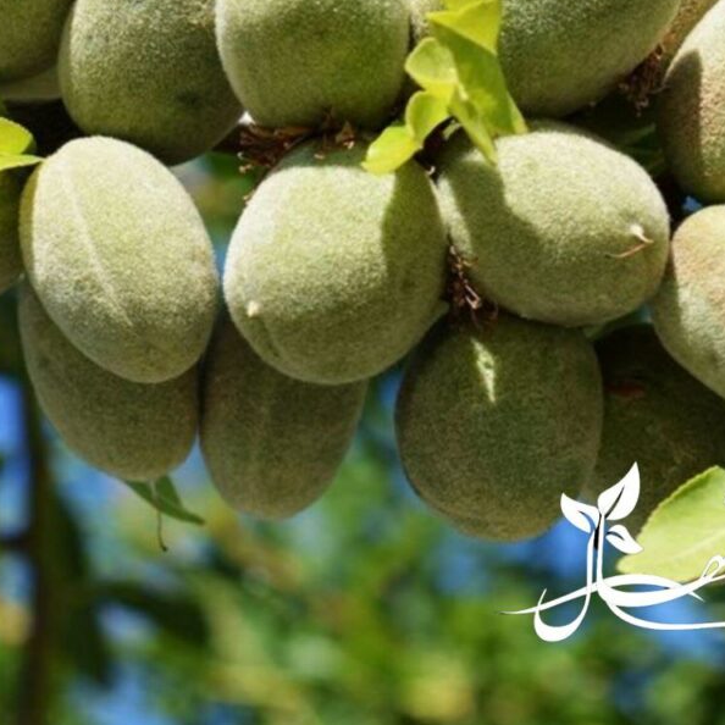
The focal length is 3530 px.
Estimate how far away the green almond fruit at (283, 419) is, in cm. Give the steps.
Edge pixels: (205, 361), (356, 431)
Actual size ~ 2.4 cm
Size in the image = sqrt((356 - 205)**2 + (431 - 361)**2) = 166 px
Depth = focal length * actual size / size in the image = 3530 * 2.4 / 166 = 51.0 cm
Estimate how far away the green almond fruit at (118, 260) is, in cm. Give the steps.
Edge pixels: (120, 140), (120, 378)
Actual size ~ 3.3 cm
Size in the image = 378 - 140 = 238 px
Depth = focal length * actual size / size in the image = 3530 * 3.3 / 238 = 48.9 cm
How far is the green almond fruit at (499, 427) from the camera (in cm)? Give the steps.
Edge pixels: (495, 313), (495, 541)
Actual size ~ 3.2 cm
Size in the image = 541 - 313 = 228 px
Depth = focal length * actual size / size in the image = 3530 * 3.2 / 228 = 49.5 cm
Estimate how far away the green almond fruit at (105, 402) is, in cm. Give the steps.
Edge pixels: (20, 342), (196, 435)
Actual size ~ 2.9 cm
Size in the image = sqrt((196 - 20)**2 + (435 - 342)**2) = 199 px
Depth = focal length * actual size / size in the image = 3530 * 2.9 / 199 = 51.4 cm
